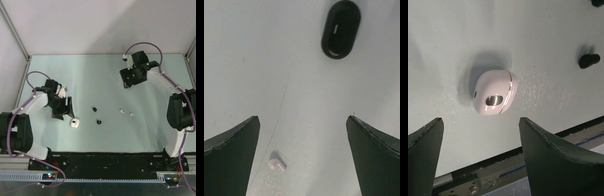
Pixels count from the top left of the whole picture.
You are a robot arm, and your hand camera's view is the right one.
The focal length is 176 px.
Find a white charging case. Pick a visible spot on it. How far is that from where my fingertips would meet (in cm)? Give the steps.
Where the fingertips would meet: pixel (480, 120), depth ≈ 14.9 cm
White charging case: pixel (494, 92), depth ≈ 17.2 cm
Forward = object depth - fingertip depth = 17.2 - 14.9 = 2.3 cm
Right of the fingertips ≈ 1.3 cm
Down from the fingertips ≈ -2.5 cm
Distance = sqrt(forward^2 + right^2 + down^2) = sqrt(2.3^2 + 1.3^2 + (-2.5)^2) = 3.6 cm
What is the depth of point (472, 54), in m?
0.164
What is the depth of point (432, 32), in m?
0.138
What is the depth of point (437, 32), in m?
0.140
